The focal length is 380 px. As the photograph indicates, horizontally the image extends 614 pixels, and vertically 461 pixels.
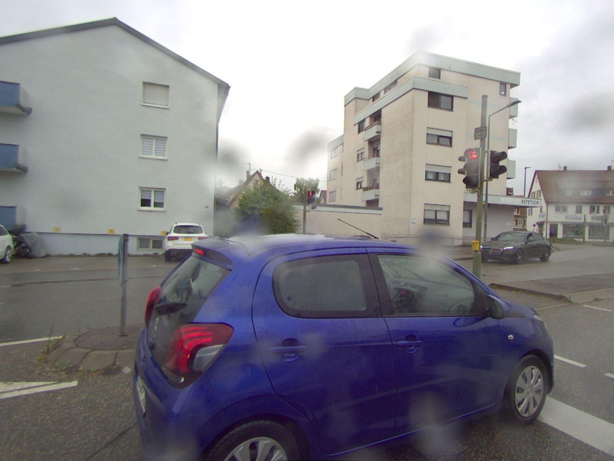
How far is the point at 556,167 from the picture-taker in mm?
70783

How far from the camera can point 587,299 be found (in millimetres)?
8101

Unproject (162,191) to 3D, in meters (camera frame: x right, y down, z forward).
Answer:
(-7.64, -1.97, 20.28)

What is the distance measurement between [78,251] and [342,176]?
2793cm

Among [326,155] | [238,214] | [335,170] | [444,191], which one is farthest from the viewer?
[326,155]

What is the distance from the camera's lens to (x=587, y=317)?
6379 millimetres

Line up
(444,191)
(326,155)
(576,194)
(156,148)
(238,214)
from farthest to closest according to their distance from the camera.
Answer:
(576,194) > (326,155) > (444,191) > (156,148) > (238,214)

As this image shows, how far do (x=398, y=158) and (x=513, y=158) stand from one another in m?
12.4

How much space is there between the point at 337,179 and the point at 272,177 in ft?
97.0

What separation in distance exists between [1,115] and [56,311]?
29.9 feet

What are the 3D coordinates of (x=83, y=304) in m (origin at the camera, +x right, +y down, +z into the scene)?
(-11.11, 3.50, 19.07)

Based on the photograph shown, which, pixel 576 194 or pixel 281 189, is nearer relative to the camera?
pixel 281 189

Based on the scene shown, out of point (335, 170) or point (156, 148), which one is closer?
point (156, 148)

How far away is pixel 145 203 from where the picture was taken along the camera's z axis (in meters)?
22.8

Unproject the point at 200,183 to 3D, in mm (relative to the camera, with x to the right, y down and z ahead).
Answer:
(-5767, -2482, 20717)

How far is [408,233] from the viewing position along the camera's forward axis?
29.1m

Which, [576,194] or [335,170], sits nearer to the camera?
[335,170]

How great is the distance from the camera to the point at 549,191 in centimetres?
6750

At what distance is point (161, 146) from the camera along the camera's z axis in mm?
20348

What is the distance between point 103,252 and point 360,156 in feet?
84.1

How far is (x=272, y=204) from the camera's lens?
1702 cm

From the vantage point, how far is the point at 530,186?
73.2 meters

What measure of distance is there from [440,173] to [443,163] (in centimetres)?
78
